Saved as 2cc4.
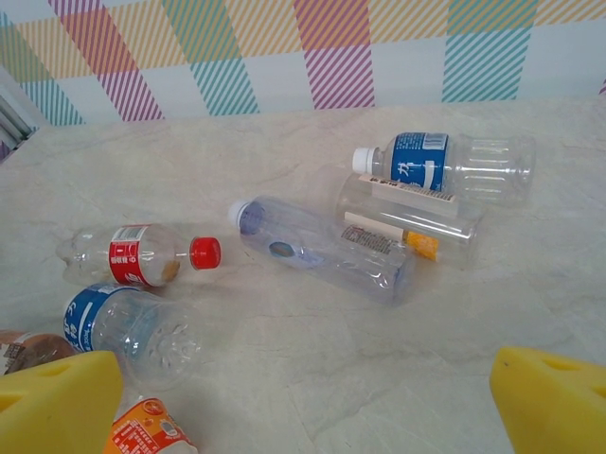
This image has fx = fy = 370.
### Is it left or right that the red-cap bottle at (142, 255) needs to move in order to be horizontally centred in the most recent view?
Right.

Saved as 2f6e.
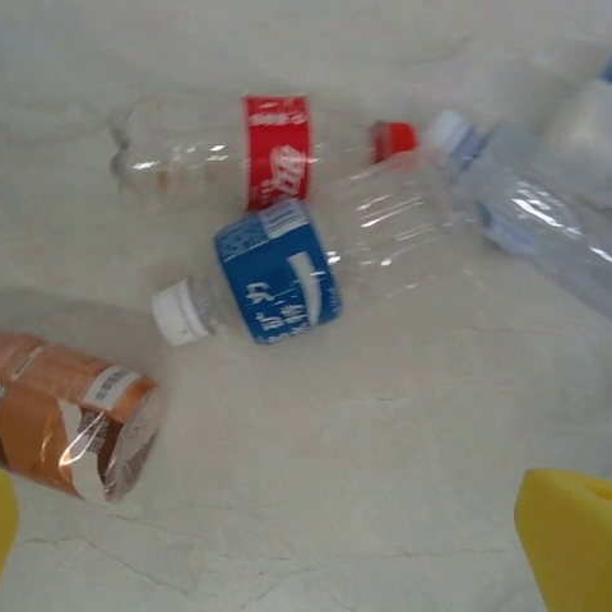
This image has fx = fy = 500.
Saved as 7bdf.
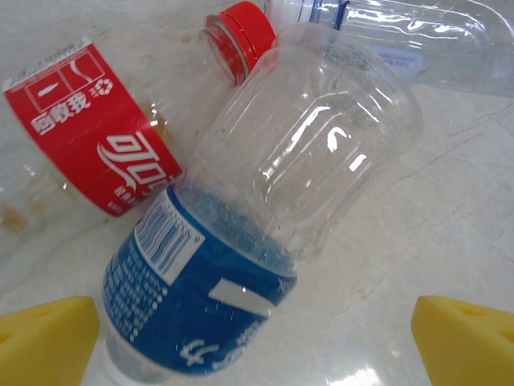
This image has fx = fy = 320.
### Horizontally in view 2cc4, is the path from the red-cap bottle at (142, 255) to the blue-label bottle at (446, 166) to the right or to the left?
Right.

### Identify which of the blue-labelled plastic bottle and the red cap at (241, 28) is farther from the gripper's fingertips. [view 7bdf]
The red cap.

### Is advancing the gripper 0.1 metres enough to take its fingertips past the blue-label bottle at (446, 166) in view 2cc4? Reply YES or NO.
NO.

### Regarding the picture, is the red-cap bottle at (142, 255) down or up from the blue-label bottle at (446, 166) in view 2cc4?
Down.

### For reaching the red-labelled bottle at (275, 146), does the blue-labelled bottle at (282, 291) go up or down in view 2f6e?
Up.

